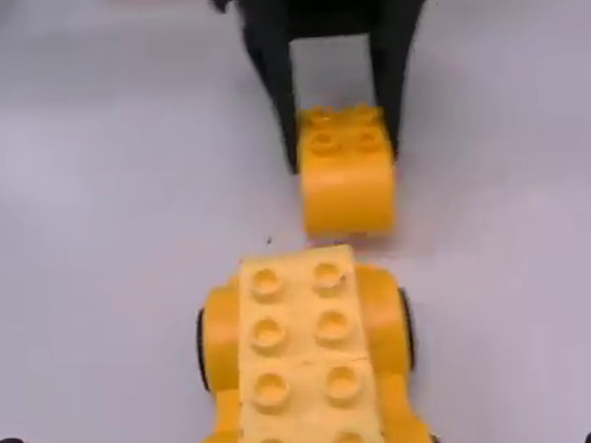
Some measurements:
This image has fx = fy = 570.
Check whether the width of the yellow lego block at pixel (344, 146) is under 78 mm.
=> yep
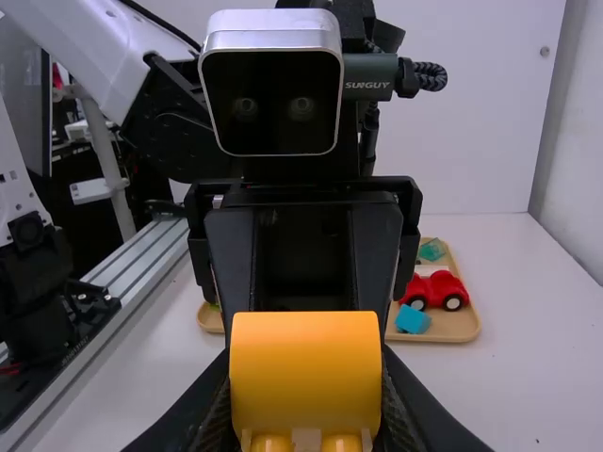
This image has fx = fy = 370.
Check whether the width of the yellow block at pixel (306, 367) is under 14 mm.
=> nope
